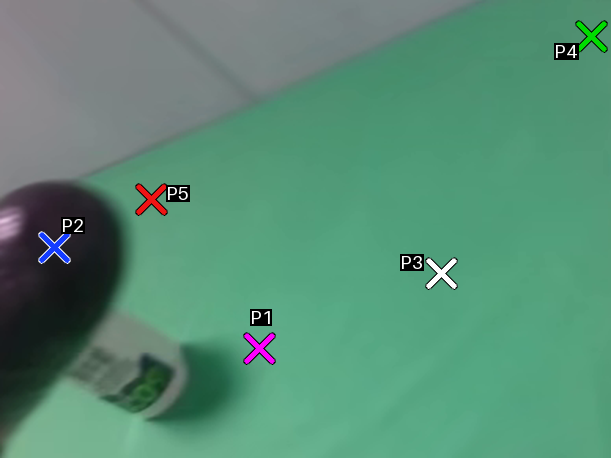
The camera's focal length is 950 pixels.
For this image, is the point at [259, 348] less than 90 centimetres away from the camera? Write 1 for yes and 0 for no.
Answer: 1
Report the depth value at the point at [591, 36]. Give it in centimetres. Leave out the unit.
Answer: 55.4
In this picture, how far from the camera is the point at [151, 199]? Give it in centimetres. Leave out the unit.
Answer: 77.8
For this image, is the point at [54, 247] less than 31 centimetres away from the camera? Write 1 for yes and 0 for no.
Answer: 1
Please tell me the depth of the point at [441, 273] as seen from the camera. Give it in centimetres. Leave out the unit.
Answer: 52.2
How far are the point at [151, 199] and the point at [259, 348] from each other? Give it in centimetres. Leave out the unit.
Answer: 23.5
